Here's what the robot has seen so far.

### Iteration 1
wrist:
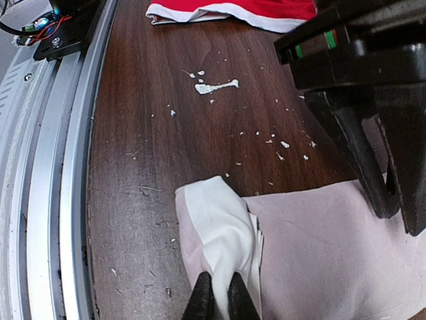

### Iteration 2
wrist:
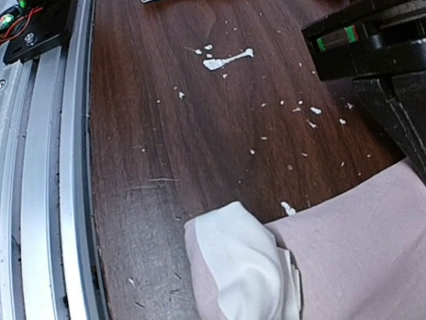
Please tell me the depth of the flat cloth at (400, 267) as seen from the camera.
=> About 10.7 centimeters.
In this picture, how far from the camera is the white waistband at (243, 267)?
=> 10.0 centimeters from the camera.
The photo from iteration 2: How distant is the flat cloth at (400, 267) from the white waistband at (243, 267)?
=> Just about 6.8 centimeters.
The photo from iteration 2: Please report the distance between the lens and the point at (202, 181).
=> That's 15.0 centimeters.
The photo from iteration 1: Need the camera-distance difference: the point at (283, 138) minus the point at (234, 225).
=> The point at (283, 138) is farther by 4.5 centimeters.
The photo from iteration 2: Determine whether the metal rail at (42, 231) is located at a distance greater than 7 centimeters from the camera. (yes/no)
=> yes
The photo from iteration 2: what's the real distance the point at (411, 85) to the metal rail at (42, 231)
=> About 18.2 centimeters.
